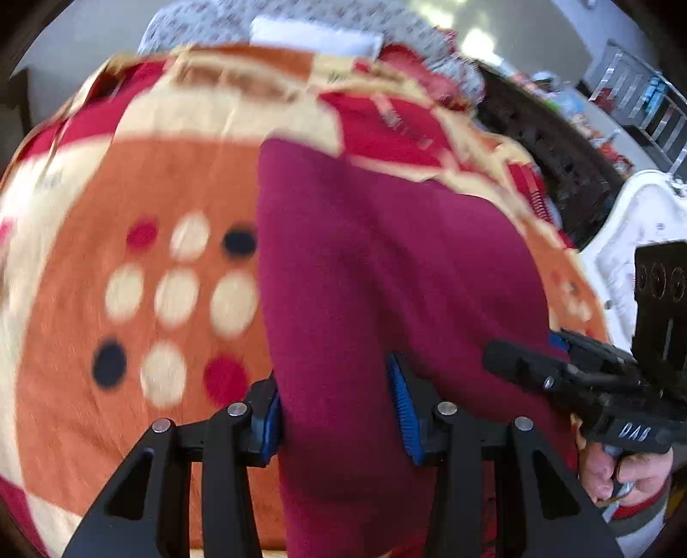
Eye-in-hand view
Tell me if the patterned blanket @ (171,180) is nearer to the camera than 40 cm. Answer yes or no.
Yes.
Is the surface at (170,312) farther from the camera than the surface at (287,457)? Answer yes or no.
Yes.
Compute the depth of the maroon fleece garment @ (386,266) in camera coordinates.
I'd say 13.3 cm.
If you stretched a string from the surface at (170,312) straight to the surface at (269,361), how long would it be?
About 7.4 cm, straight-line.
Estimate the camera's range to the surface at (431,101).
It's about 45.1 cm away.
The surface at (269,361): how much farther than the surface at (310,349)?
The surface at (269,361) sits 5.7 cm further back.
Roughly how far is the patterned blanket @ (171,180) from the maroon fleece garment @ (386,266) in the actual scene?
19.9 cm or so.
